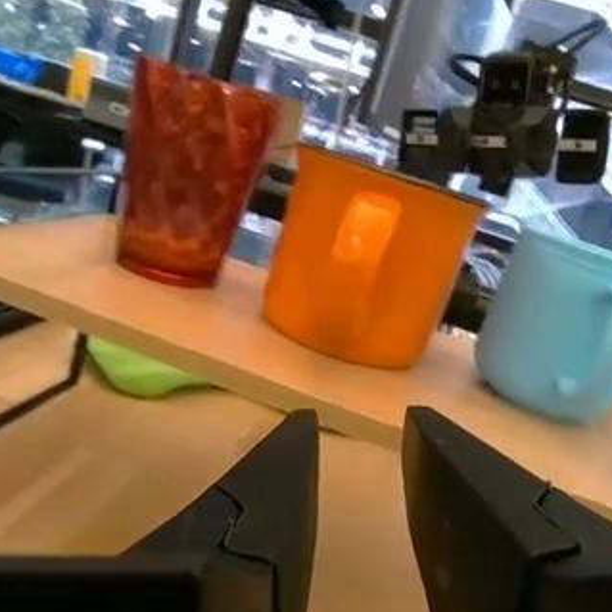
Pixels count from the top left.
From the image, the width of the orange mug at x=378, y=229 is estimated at 0.094m.
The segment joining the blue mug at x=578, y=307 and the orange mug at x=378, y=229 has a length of 0.107m.
